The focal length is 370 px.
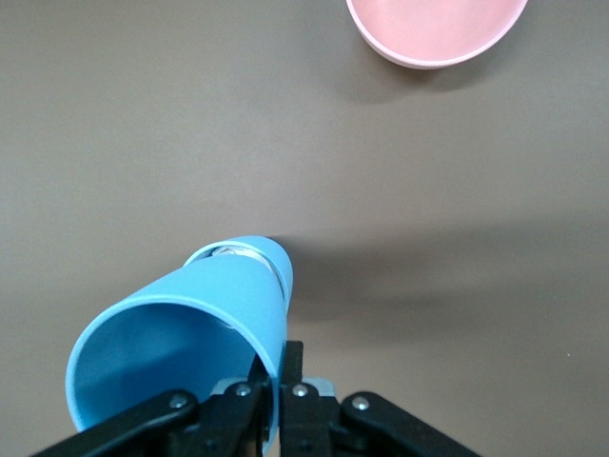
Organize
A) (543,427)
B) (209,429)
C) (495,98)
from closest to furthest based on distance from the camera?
(209,429) < (495,98) < (543,427)

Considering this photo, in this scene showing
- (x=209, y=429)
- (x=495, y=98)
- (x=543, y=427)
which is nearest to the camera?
(x=209, y=429)

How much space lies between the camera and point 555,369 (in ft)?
1.12

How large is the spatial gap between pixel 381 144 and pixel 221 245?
170 mm

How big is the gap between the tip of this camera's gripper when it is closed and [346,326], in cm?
19.9

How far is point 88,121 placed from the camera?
35.0 centimetres

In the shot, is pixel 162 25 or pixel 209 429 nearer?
pixel 209 429

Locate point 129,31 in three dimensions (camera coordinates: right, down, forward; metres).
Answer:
(-0.164, -0.183, 0.337)

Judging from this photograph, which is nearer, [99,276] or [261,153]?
[261,153]

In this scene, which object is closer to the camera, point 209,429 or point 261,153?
point 209,429

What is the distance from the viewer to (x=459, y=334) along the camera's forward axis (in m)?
0.35

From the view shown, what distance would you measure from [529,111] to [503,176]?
0.06 m

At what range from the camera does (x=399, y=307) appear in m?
0.35

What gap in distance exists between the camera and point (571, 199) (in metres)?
0.32

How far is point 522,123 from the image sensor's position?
12.60 inches

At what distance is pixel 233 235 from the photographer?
0.35m

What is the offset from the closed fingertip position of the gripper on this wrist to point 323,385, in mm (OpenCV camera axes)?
(17, -2, -27)

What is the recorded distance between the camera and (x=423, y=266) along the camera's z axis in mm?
341

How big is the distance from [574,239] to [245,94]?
1.066 feet

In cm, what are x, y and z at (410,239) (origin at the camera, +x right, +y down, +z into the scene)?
(9.6, 0.9, 34.0)

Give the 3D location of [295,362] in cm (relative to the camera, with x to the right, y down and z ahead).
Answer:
(-0.4, 5.0, 14.0)

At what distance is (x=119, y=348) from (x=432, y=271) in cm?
27.2

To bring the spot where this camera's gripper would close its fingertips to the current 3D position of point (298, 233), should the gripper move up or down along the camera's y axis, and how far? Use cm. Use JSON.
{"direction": "up", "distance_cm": 5.6}

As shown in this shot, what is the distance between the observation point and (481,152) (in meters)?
0.33

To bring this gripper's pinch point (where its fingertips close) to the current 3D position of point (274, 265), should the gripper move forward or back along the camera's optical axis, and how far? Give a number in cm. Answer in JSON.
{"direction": "forward", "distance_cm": 9.5}

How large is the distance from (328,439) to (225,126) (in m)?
0.30

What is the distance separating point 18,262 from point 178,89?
0.24 m
